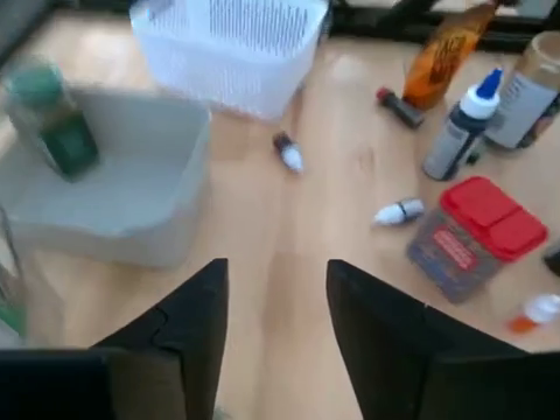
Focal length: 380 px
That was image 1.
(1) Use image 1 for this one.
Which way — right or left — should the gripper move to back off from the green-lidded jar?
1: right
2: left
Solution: 1
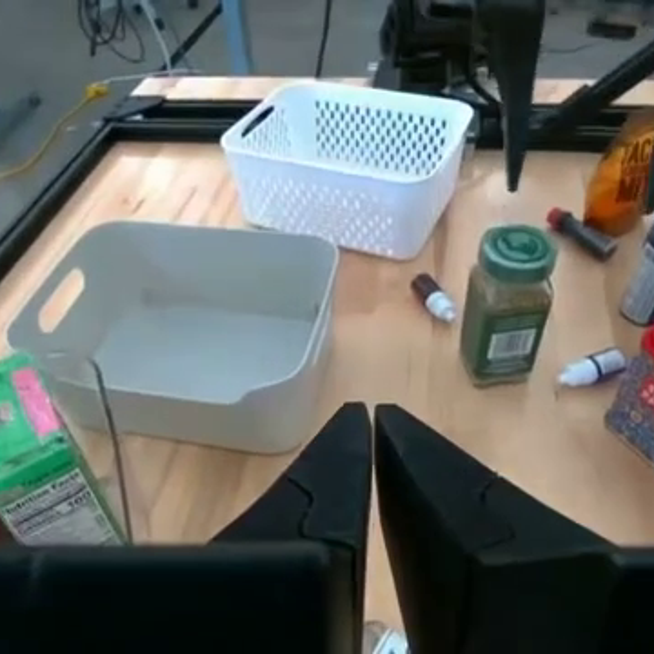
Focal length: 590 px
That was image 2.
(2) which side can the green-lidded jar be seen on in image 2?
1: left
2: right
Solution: 2
